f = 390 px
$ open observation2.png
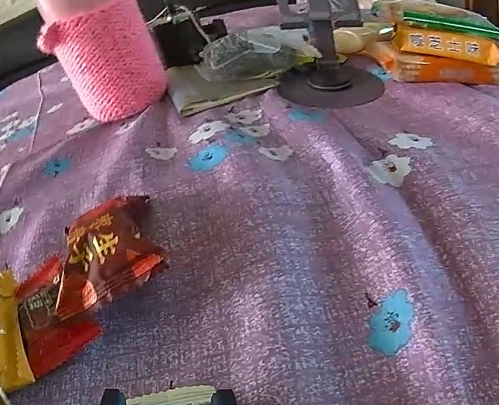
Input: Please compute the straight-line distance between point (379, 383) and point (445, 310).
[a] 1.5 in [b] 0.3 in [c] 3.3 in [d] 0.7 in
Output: a
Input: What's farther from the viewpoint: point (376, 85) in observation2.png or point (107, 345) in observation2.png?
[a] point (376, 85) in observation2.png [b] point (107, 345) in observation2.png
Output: a
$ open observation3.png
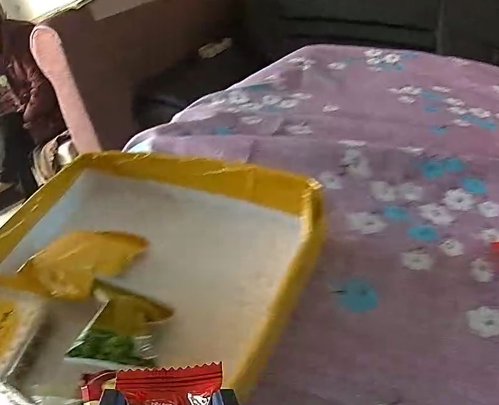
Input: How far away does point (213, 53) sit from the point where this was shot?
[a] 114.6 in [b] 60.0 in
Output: b
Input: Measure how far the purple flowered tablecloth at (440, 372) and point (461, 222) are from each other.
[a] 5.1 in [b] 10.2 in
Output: a
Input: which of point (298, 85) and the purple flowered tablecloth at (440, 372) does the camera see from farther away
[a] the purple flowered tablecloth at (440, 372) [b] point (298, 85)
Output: b
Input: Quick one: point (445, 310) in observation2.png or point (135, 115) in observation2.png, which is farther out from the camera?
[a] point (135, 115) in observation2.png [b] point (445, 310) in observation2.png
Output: a
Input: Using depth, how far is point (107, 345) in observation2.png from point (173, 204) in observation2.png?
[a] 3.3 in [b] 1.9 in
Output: a
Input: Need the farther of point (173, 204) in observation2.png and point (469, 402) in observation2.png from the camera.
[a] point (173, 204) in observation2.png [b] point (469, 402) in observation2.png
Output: a
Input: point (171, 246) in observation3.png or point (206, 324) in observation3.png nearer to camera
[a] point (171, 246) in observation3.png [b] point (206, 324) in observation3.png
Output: b
